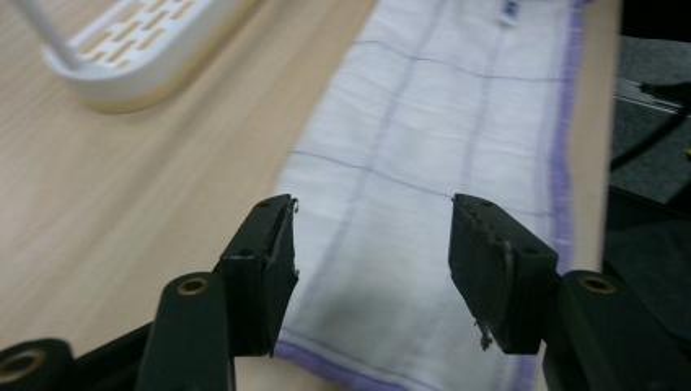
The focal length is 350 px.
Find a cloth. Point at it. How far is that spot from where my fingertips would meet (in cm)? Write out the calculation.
Where the fingertips would meet: pixel (377, 215), depth: about 11.2 cm
Cloth: pixel (424, 163), depth: about 18.0 cm
Ahead = object depth - fingertip depth = 18.0 - 11.2 = 6.8 cm
Right of the fingertips: about 3.0 cm
Down from the fingertips: about -2.2 cm
Total distance = sqrt(ahead^2 + right^2 + down^2) = sqrt(6.8^2 + 3.0^2 + (-2.2)^2) = 7.8 cm
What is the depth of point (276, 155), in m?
0.181
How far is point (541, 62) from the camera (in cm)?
22.1
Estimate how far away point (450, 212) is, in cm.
16.6
